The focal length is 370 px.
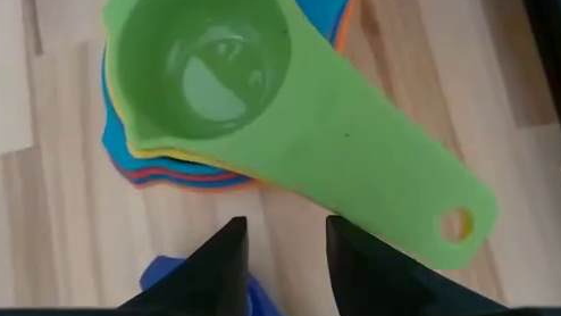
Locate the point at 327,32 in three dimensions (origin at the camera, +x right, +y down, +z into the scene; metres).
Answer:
(0.014, -0.038, 0.114)

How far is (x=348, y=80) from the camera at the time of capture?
107 millimetres

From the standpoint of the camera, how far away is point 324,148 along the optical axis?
0.106 metres

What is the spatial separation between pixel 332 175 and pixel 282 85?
2.9 centimetres

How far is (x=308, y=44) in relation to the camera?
107 mm

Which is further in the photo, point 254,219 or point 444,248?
point 254,219

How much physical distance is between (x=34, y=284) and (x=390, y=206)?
0.608 ft

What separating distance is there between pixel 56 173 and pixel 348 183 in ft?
0.531

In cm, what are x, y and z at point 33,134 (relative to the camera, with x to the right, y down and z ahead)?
(-13.6, -1.3, 19.3)

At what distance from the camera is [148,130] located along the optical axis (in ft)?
0.375

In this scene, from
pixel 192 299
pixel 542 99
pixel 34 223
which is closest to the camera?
pixel 192 299

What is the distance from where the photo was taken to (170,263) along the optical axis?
15.2 centimetres

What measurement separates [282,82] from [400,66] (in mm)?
89

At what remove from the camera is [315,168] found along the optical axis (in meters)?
0.106

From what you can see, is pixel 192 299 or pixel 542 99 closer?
pixel 192 299

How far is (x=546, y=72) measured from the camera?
0.166 m

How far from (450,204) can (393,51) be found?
0.091 m

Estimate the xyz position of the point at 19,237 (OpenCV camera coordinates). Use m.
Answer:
(-0.141, 0.042, 0.187)

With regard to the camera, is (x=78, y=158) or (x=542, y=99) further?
(x=78, y=158)

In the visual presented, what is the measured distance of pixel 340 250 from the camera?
0.093 m

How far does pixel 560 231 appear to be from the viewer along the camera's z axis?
0.159 m

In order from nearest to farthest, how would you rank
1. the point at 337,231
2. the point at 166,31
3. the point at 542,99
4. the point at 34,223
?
the point at 337,231
the point at 166,31
the point at 542,99
the point at 34,223

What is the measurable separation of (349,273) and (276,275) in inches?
3.48
